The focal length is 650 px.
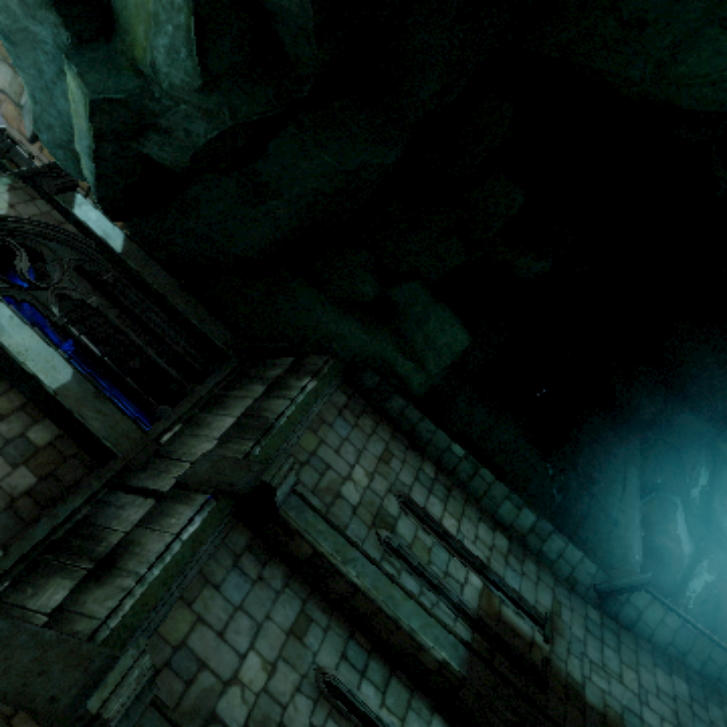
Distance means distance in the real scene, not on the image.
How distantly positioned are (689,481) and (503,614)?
11.3m

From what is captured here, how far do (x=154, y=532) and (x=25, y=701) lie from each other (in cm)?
217

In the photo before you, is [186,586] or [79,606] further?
[186,586]

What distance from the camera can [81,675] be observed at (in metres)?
5.71

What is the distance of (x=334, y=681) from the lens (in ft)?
25.7

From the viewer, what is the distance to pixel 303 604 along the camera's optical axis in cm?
818

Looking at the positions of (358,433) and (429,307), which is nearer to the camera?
(358,433)

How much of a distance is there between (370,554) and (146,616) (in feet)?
11.9

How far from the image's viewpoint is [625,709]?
10613mm

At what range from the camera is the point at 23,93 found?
48.3 ft

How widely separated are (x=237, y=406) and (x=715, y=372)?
1413 centimetres

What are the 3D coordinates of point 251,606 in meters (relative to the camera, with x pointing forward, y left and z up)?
(7.68, 1.35, -2.77)

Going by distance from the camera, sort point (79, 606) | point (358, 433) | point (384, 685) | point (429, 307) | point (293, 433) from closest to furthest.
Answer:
point (79, 606) < point (384, 685) < point (293, 433) < point (358, 433) < point (429, 307)

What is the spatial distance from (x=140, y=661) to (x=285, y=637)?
2.37 metres

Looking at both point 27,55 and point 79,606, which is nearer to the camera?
point 79,606

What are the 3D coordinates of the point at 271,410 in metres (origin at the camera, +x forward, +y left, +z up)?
(9.85, 1.45, -0.68)

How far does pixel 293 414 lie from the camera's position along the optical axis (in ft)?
32.7

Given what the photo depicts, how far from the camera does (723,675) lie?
12.3 meters

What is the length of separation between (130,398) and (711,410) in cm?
1559

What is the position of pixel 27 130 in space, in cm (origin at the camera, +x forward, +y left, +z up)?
(1447, 817, 564)

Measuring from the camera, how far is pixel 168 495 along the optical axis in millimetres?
8013

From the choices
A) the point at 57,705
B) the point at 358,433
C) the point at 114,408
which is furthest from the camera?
the point at 358,433

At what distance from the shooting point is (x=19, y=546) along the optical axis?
22.8 feet
